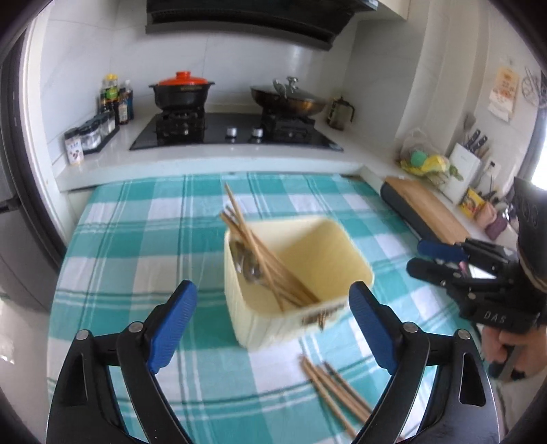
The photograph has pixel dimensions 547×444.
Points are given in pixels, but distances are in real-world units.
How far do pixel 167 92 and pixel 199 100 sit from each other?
12.9 centimetres

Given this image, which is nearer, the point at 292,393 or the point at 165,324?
the point at 165,324

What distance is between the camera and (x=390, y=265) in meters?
0.413

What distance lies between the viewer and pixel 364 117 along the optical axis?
0.887 metres

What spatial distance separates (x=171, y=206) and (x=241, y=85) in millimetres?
783

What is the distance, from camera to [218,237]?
394mm

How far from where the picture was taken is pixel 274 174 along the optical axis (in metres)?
0.600

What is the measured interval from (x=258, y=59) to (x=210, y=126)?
473 mm

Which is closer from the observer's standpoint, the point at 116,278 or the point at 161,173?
the point at 116,278

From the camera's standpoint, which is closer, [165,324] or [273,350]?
[165,324]

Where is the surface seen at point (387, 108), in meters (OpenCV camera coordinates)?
(0.523, -0.533, 0.739)

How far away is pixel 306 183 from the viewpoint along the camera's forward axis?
59.7 centimetres

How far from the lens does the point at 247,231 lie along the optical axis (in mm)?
249

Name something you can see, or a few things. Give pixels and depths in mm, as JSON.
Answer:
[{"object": "wooden cutting board", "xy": [427, 208], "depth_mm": 497}, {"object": "red-lidded black pot", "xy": [181, 90], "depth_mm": 535}, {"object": "teal checked cloth", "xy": [136, 239], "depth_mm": 349}, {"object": "lidded wok", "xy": [291, 99], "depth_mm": 619}, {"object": "gas hob", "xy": [235, 131], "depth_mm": 618}, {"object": "cream square tub", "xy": [307, 259], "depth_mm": 323}]

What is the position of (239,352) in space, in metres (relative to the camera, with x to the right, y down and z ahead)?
(-0.044, 0.171, 0.246)

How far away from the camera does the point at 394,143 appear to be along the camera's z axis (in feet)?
2.499

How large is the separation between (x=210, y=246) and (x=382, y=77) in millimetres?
1026

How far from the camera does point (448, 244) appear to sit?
0.155 meters
